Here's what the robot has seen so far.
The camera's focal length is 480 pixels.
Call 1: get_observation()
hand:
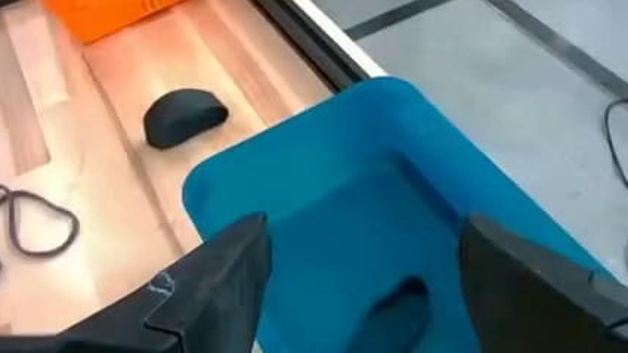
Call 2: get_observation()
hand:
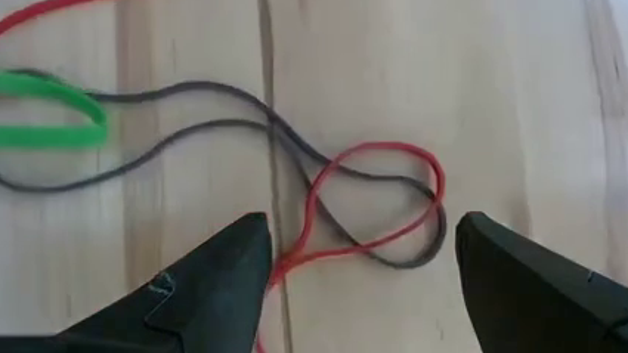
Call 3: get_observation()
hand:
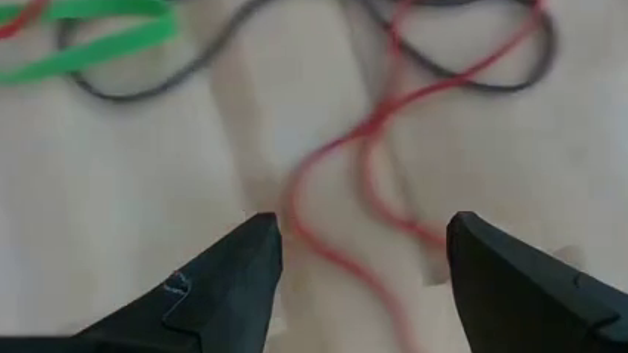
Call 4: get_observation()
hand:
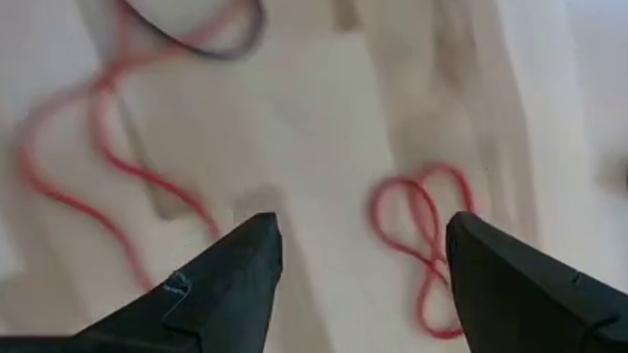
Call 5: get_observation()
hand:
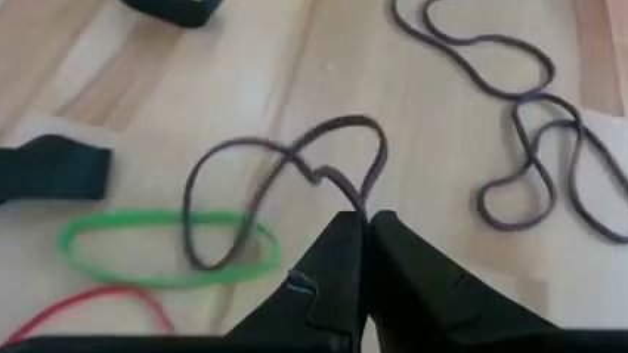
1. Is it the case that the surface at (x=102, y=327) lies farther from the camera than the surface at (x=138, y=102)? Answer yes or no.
no
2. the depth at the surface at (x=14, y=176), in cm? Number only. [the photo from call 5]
16.0
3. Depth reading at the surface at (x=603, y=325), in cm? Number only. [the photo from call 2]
6.1
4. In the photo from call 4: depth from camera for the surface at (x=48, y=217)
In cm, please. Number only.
15.5
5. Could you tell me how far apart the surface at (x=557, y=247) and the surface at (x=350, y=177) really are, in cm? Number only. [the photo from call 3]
6.1
